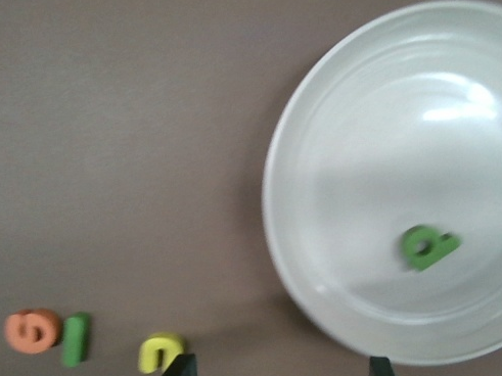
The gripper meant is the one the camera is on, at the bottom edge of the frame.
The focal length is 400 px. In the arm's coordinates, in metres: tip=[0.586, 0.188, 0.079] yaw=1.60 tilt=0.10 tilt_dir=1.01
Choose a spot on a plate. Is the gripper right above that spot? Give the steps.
Plate: pixel (453, 118)
Spot straight below the gripper: (281, 303)
Gap right in the picture: about 0.102 m
Gap up in the picture: about 0.109 m
Picture right, in the arm's axes = (cos(yaw), sin(yaw)) = (cos(1.60), sin(1.60)) = (-0.029, 1.000)
Picture up, in the arm's axes = (-sin(yaw), cos(yaw)) = (-1.000, -0.029)
Move = gap right * picture right + gap up * picture up = 0.102 * (-0.029, 1.000) + 0.109 * (-1.000, -0.029) = (-0.112, 0.099) m
New position = tip + move = (0.586, 0.188) + (-0.112, 0.099) = (0.474, 0.287) m
Length of the move = sqrt((-0.112)^2 + 0.099^2) = 0.149 m
Lined up (within 0.02 m)? 0.149 >= 0.02, so no
